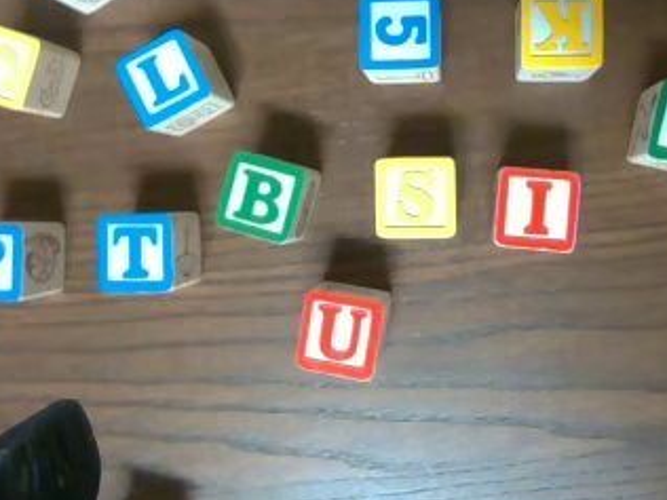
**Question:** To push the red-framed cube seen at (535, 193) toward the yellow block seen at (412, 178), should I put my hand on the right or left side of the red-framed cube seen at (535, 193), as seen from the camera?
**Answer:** Right

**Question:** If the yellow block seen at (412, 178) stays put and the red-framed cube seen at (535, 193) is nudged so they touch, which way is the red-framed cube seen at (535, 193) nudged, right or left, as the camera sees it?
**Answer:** Left

